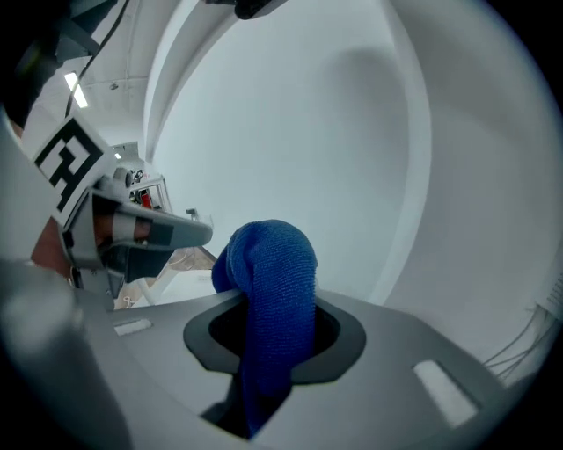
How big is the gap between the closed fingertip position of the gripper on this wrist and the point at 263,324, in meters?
0.04

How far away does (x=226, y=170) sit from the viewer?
1.584ft

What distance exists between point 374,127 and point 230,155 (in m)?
0.45

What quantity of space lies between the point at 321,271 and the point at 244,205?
34.8 cm

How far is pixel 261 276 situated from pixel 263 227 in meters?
0.03

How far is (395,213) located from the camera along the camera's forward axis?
0.707 ft

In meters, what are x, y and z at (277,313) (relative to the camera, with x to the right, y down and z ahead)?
(-0.002, 0.051, 0.066)

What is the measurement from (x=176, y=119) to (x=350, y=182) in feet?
4.19

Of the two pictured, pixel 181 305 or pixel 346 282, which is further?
pixel 346 282

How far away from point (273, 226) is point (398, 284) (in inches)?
13.56

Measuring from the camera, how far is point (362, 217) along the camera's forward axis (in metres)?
0.26

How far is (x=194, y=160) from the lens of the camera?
64.3 centimetres

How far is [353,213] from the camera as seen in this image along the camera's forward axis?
0.881 ft

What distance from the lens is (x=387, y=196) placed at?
0.22m

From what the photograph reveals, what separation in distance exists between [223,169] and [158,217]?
48.0 cm

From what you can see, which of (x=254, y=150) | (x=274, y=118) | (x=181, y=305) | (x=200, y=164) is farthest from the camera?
(x=200, y=164)

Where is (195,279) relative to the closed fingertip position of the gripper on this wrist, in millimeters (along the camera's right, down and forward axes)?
(-191, 78, 156)

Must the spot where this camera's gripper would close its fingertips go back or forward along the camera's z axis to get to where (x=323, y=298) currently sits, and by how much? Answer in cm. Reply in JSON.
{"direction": "back", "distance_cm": 3.0}

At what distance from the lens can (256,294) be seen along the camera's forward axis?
73 mm

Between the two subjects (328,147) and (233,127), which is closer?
(328,147)

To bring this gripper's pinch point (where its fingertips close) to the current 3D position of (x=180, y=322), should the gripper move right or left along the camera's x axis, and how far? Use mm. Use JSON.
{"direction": "left", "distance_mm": 42}

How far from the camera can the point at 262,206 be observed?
0.42m

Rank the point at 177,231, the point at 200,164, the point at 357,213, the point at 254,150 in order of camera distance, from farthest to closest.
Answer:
1. the point at 200,164
2. the point at 254,150
3. the point at 357,213
4. the point at 177,231

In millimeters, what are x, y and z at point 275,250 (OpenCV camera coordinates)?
(-3, 17, 79)

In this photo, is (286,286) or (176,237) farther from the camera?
(176,237)

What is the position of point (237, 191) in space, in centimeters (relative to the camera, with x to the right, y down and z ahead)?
(-16.3, -11.8, 47.7)

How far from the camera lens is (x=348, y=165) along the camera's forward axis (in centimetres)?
24.2
